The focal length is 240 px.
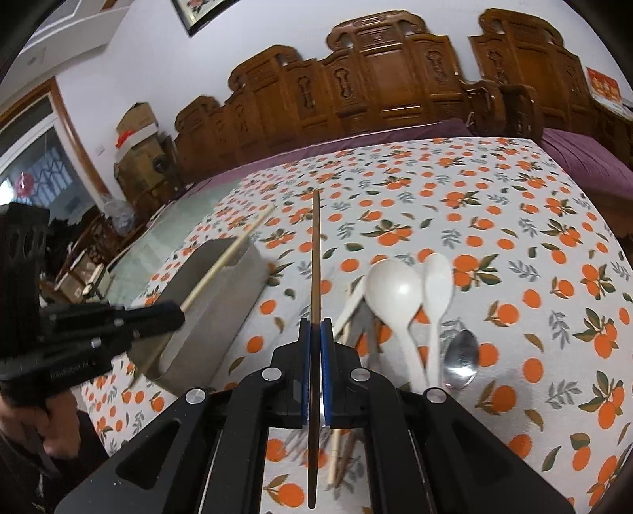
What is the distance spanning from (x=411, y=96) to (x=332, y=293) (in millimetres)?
1130

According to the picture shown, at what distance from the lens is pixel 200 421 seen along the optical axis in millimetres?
55

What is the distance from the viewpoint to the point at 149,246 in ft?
2.26

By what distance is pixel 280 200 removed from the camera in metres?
0.49

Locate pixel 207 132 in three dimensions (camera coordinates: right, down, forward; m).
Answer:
(-0.792, -0.993, 1.479)

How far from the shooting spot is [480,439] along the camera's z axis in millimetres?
43

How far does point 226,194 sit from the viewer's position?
2.253ft

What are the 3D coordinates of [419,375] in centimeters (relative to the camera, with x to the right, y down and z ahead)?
(8.0, 8.3, 16.0)

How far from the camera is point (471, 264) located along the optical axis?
21.2 centimetres

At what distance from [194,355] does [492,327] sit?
10.75 inches

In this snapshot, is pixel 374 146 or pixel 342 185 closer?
pixel 342 185

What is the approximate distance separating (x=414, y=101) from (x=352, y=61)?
37.5 cm

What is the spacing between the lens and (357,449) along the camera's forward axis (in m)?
0.14

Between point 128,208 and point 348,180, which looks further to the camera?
point 128,208

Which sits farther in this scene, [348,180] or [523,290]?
[348,180]

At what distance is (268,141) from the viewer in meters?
1.34

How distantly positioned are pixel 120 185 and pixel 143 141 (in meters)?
0.49
